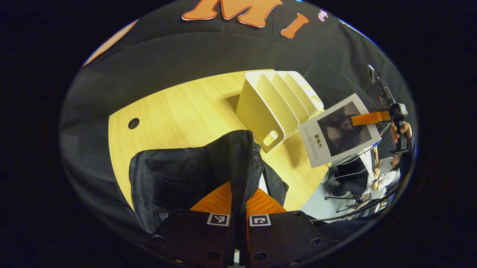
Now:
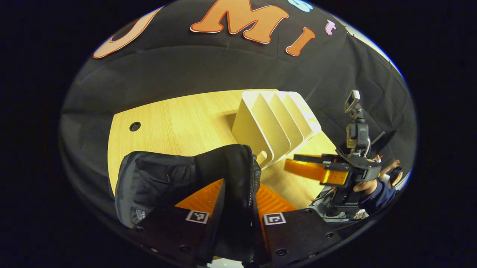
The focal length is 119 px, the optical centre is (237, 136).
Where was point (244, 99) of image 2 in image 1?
[248, 80]
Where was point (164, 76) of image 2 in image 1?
[157, 67]
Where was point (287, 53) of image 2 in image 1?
[282, 35]
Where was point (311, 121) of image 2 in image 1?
[314, 98]
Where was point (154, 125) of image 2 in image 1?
[154, 118]
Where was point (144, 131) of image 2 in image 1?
[144, 127]
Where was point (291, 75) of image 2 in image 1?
[287, 55]
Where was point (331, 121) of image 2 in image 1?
[329, 98]
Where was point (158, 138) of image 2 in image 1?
[162, 131]
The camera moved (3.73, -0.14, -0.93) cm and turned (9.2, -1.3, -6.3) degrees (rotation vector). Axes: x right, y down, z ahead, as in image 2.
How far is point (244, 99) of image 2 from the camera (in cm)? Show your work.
Match in image 1: (248, 80)
Lens distortion: too large to triangulate
Depth ≈ 36.3 cm
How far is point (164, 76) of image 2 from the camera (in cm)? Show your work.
Match in image 1: (157, 67)
Lens distortion: too large to triangulate
Depth ≈ 38.9 cm
